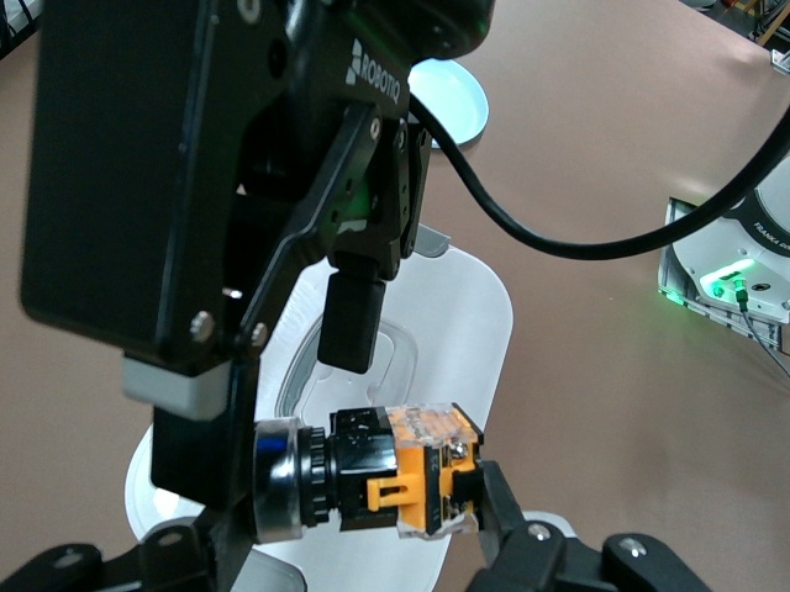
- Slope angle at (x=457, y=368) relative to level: 3 deg
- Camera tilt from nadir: 28 deg
